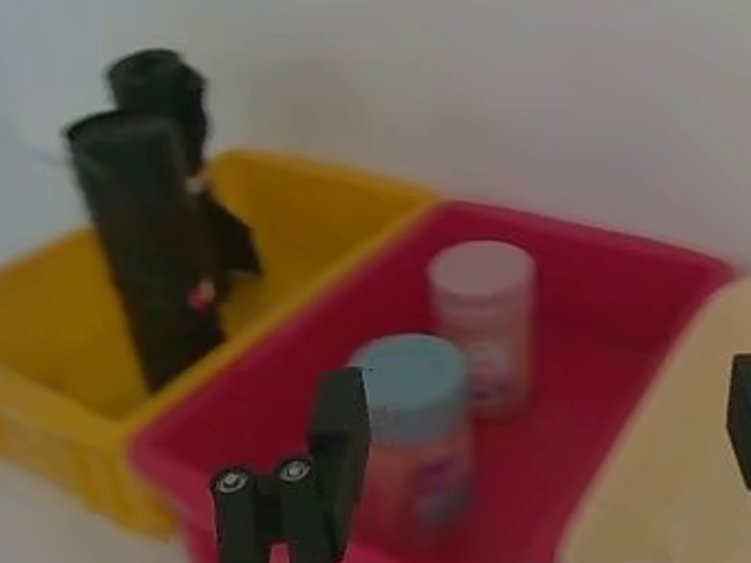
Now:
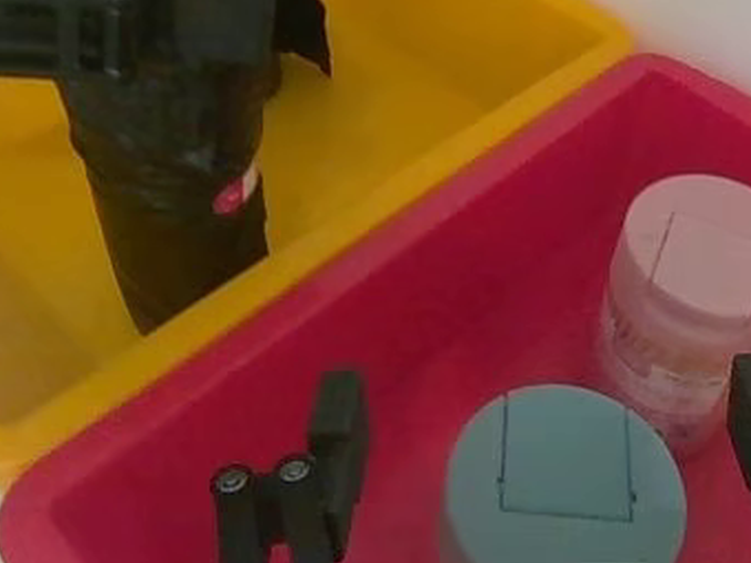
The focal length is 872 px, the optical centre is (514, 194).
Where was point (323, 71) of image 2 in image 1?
[256, 274]
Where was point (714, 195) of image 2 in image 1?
[476, 249]
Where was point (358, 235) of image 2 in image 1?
[287, 314]
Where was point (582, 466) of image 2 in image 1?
[410, 361]
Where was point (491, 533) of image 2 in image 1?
[368, 393]
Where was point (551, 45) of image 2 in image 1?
[391, 214]
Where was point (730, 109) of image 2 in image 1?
[494, 216]
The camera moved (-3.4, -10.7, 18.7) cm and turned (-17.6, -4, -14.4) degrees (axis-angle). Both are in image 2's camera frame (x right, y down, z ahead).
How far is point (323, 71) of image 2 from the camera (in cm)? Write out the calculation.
Same point in image 1: (256, 274)
Lens distortion: small
With the camera's turn undone = (256, 274) rotated by (17.6, 4, 14.4) degrees = (336, -54)
Parallax in y = -54 - 71 = -125 px
Pixels from centre = -54 - 194 = -248 px
Depth = (focal length · move down - pixels from centre · move ahead) / parallax = (872 · (-10.7) - (-248) · 18.7) / (-125) = (-9330.4 - (-4637.6)) / (-125) = -4692.8 / (-125) = 37.5 cm
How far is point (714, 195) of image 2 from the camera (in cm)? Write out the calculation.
Same point in image 1: (476, 249)
Lens distortion: small
With the camera's turn undone = (476, 249) rotated by (17.6, 4, 14.4) degrees = (558, -24)
Parallax in y = -24 - 195 = -219 px
Pixels from centre = -24 - 194 = -218 px
Depth = (focal length · move down - pixels from centre · move ahead) / parallax = (872 · (-10.7) - (-218) · 18.7) / (-219) = (-9330.4 - (-4076.6)) / (-219) = -5253.8 / (-219) = 24.0 cm
